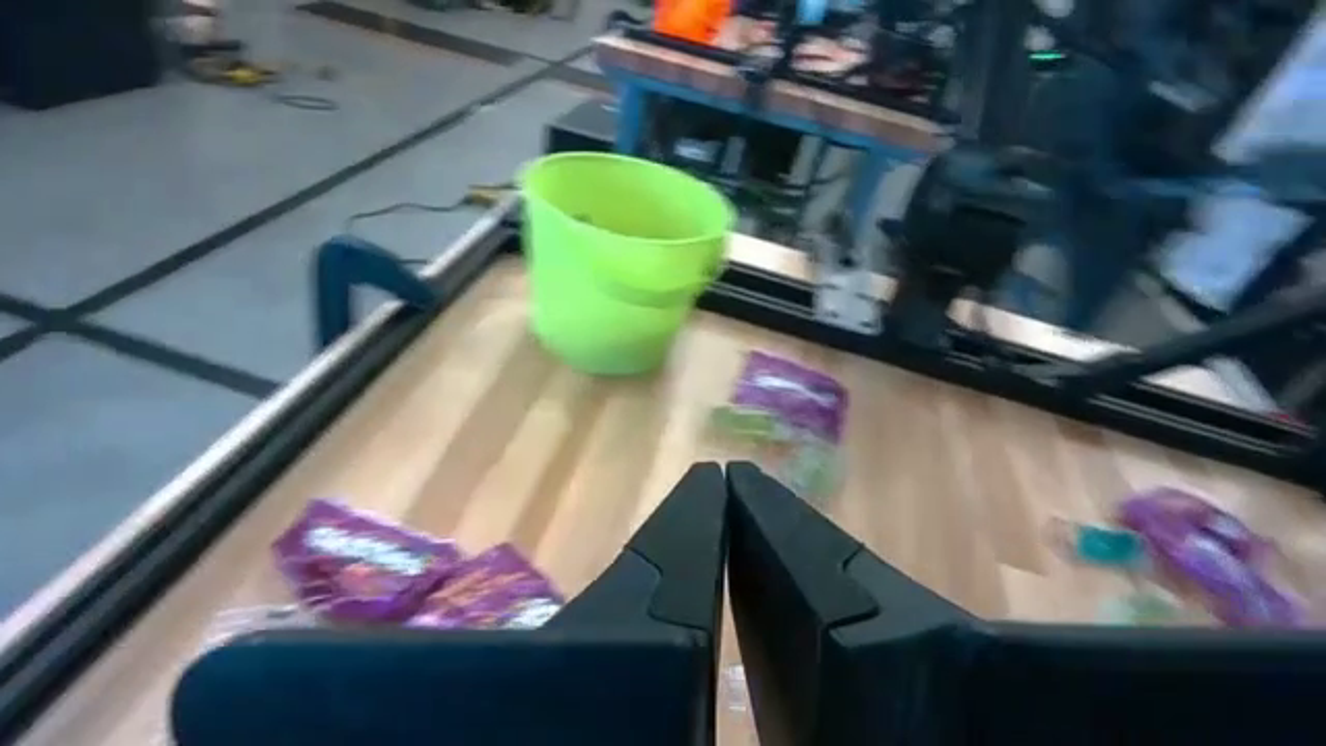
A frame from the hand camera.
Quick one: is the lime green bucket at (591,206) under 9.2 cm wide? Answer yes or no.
no

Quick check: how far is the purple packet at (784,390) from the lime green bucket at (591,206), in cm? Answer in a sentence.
Measured point to point, the purple packet at (784,390) and the lime green bucket at (591,206) are 20.8 cm apart.

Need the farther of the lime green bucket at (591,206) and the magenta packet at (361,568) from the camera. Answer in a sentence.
In terms of distance to the camera, between the lime green bucket at (591,206) and the magenta packet at (361,568) the larger belongs to the lime green bucket.

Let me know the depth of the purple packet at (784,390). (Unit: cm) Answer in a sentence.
The purple packet at (784,390) appears at a camera distance of 50.6 cm.

